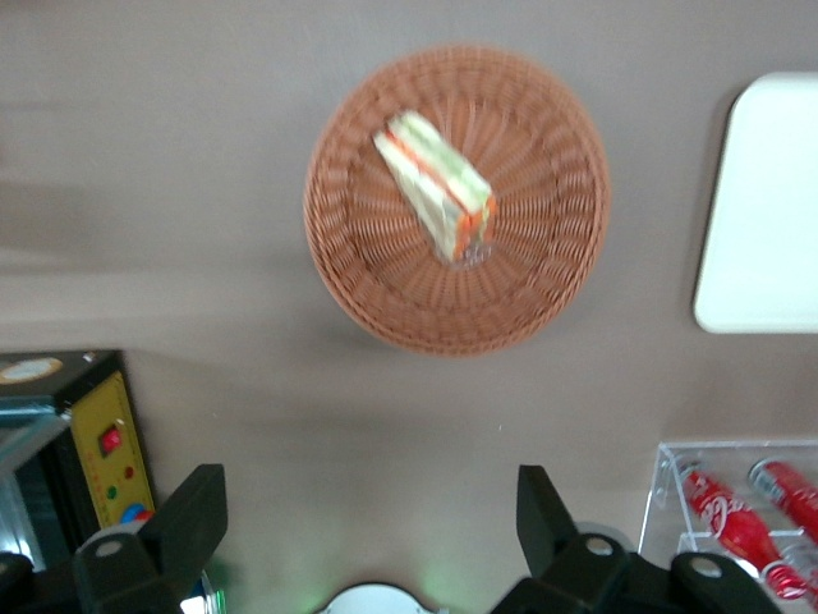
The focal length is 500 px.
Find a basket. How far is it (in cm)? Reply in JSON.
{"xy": [537, 283], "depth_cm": 53.0}
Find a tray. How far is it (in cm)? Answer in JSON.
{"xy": [767, 218], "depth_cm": 53.1}
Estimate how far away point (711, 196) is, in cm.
52.7
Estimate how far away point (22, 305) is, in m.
0.556
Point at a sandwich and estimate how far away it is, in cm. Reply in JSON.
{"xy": [435, 197], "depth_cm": 41.6}
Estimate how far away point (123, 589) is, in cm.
8.9
